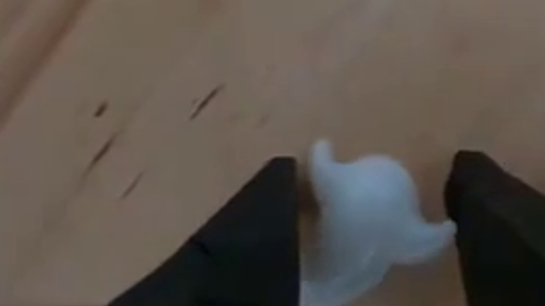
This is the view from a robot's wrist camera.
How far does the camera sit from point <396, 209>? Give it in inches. I'd estimate 4.0 inches.
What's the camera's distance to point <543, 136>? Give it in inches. That's 3.8 inches.
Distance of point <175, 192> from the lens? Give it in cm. Somewhere near 11.0 centimetres.
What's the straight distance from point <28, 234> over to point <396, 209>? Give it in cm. Roughly 6.0 centimetres.
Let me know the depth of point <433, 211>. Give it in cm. 10.1 centimetres from the camera.
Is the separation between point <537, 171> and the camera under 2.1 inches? No.
